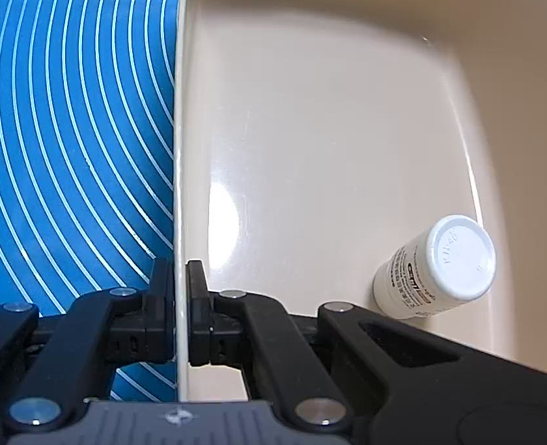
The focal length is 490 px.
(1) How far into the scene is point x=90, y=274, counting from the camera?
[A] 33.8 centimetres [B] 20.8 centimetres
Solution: B
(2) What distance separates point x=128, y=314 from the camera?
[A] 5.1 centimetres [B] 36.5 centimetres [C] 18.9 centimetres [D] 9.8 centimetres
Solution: D
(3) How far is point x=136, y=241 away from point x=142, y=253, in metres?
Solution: 0.006 metres
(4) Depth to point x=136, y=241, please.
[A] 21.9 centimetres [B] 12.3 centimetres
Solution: A
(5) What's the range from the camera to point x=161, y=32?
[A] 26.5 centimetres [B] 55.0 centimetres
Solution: A
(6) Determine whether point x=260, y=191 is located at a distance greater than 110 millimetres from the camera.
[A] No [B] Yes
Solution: B
